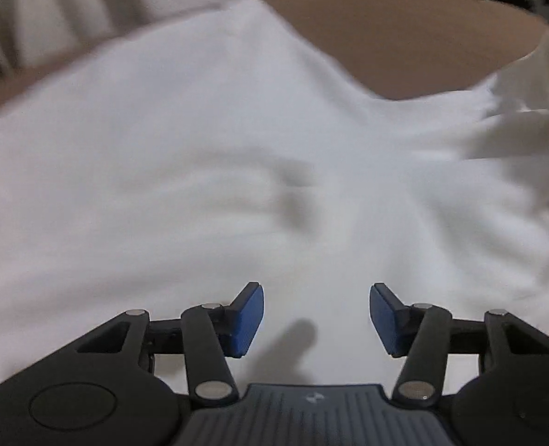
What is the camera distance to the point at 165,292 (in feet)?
0.73

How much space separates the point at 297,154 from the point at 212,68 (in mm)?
175

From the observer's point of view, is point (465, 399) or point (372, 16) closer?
point (465, 399)

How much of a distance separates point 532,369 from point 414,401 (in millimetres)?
29

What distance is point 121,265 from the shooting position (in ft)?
0.79

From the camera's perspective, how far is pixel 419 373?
0.07 metres

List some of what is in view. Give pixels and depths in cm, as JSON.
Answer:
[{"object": "brown table", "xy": [401, 44], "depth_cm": 39.9}, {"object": "white garment", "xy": [198, 183], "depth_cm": 27.4}]

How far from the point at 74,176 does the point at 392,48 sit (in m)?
0.41

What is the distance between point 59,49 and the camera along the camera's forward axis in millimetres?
714

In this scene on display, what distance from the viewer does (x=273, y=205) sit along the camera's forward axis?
0.827 feet

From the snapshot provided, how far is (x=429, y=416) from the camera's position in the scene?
0.05 metres

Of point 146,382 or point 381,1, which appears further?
point 381,1

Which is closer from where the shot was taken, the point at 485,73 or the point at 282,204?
the point at 282,204

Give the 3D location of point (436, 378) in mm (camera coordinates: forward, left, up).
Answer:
(62, -34, -33)

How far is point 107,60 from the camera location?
0.41 meters

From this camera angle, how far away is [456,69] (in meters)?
0.37

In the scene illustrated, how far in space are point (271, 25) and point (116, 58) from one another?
8.66 inches

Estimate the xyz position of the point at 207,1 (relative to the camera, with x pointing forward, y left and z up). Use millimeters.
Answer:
(656, 165, 501)
